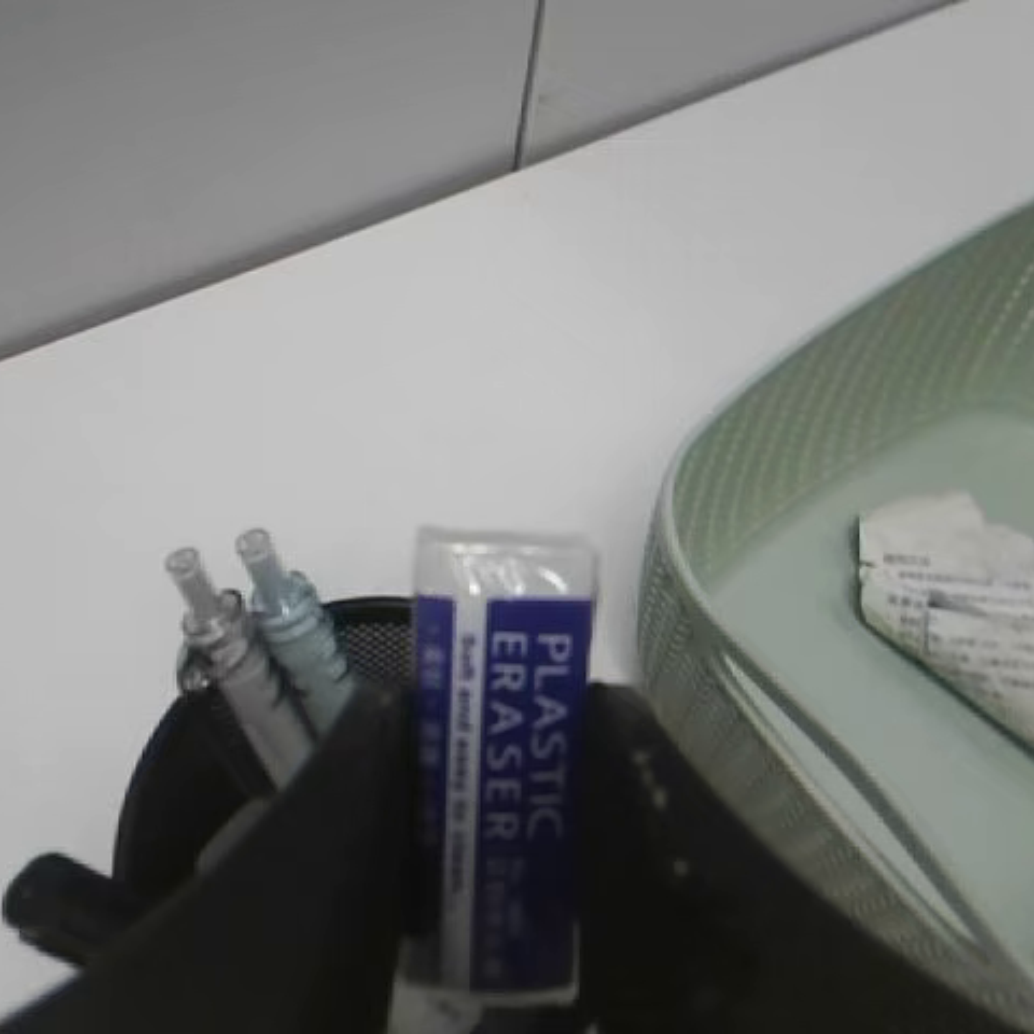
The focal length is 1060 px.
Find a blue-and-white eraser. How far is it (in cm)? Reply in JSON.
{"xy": [505, 617], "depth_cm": 10.2}
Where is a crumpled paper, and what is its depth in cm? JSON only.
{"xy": [998, 649], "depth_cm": 27.5}
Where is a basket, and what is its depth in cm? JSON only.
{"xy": [793, 462], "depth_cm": 29.2}
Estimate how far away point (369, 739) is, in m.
0.10
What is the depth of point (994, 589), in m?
0.28
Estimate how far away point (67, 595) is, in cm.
28.5
